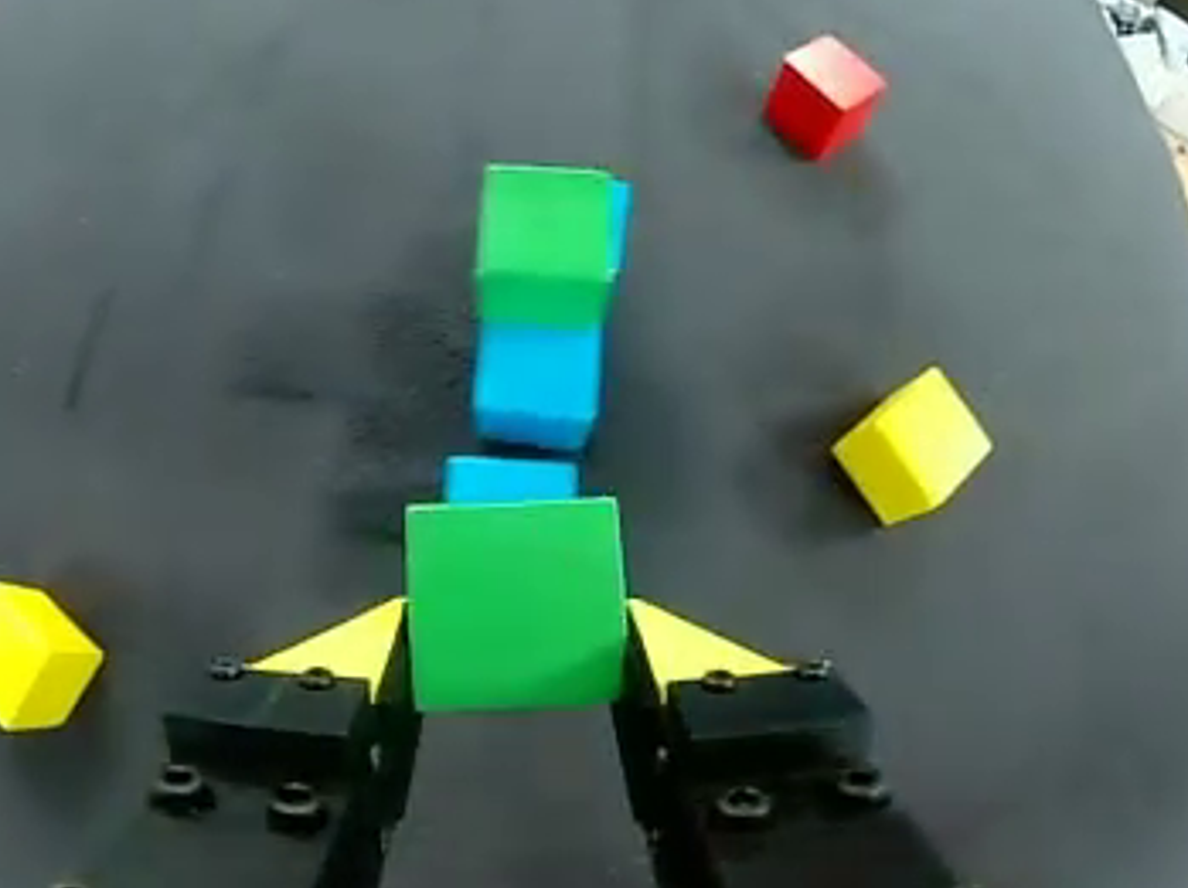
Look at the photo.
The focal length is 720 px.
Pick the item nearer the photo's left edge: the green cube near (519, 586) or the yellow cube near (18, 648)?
the yellow cube
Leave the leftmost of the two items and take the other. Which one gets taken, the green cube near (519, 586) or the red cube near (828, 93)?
the red cube
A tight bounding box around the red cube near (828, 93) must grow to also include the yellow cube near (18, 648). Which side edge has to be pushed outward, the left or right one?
left
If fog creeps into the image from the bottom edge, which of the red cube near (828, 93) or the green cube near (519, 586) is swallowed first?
the green cube
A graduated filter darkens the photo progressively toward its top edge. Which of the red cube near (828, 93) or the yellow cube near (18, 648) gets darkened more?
the red cube
